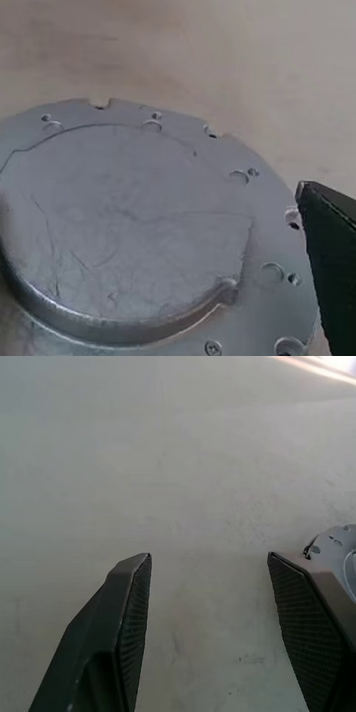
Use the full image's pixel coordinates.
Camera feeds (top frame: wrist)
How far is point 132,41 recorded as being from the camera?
0.215 metres

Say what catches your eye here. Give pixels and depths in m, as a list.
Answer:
- lid (119, 202): 0.107 m
- motor housing (124, 254): 0.099 m

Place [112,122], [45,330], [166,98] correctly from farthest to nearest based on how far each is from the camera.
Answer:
1. [166,98]
2. [112,122]
3. [45,330]

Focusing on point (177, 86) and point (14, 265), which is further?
point (177, 86)

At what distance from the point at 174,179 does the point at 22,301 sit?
41 mm

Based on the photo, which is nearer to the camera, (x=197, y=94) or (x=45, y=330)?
(x=45, y=330)

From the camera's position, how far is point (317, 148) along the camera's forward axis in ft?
0.616

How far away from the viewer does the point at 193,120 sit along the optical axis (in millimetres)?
134

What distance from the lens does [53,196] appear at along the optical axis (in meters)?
0.106

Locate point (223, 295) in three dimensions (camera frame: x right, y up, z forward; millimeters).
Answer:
(8, -21, 100)

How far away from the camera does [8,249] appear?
96 mm

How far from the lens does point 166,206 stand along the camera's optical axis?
0.356ft

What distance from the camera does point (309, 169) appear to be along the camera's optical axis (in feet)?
0.589

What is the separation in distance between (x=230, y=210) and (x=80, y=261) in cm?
3.3

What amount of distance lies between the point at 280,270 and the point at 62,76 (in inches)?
4.76

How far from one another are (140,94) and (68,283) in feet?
0.369

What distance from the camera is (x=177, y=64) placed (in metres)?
0.208

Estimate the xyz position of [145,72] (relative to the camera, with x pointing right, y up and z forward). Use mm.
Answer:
(-13, 42, 202)
